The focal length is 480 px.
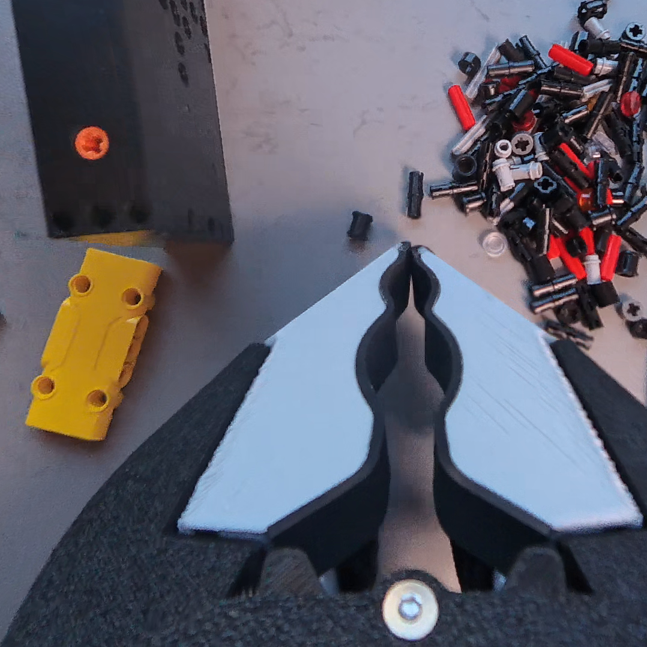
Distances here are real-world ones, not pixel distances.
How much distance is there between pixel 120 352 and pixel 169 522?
0.104 meters

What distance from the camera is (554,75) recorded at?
147 millimetres

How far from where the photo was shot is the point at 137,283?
0.544ft

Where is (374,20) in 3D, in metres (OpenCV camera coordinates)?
(0.020, -0.111, 0.170)

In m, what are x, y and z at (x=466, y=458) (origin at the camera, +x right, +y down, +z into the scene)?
(0.022, 0.020, 0.071)

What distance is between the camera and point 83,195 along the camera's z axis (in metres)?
0.117

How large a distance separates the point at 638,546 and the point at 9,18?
0.784 ft

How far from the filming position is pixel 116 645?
0.059 metres

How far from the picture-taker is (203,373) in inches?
6.64

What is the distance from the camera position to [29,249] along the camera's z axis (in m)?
0.180

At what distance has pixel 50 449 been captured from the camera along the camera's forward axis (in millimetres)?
173

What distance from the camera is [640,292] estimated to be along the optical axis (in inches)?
5.84

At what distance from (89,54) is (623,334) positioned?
0.167m

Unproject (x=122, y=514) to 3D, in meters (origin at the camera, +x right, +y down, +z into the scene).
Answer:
(-0.025, 0.025, 0.073)

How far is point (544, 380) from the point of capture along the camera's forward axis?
0.082 m
